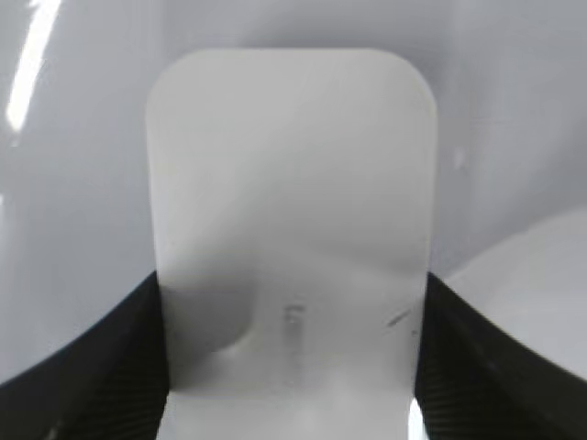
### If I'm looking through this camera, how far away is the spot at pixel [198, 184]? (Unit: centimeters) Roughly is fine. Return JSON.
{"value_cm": 9}

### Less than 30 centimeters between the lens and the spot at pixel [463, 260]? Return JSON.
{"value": true}

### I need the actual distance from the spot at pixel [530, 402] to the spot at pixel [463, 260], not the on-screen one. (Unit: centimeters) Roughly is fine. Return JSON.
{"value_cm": 7}

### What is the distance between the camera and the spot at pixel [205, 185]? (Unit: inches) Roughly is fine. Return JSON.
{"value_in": 4}

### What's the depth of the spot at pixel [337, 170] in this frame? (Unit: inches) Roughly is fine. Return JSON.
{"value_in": 4}

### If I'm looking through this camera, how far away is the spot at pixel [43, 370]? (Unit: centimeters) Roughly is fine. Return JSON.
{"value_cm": 7}

